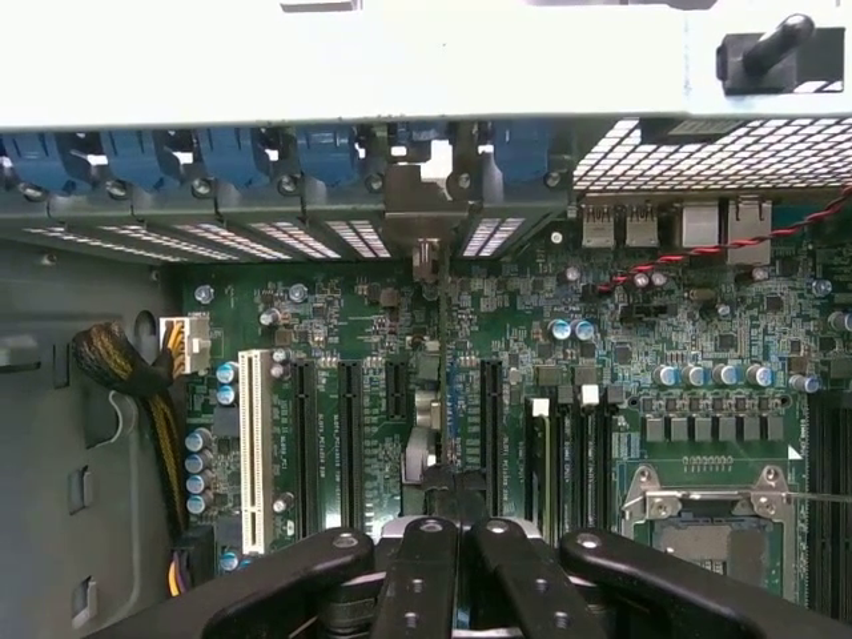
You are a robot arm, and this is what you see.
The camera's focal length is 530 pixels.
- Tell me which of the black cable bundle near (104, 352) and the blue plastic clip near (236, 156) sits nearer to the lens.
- the blue plastic clip
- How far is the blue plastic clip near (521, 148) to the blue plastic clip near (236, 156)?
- roughly 59 mm
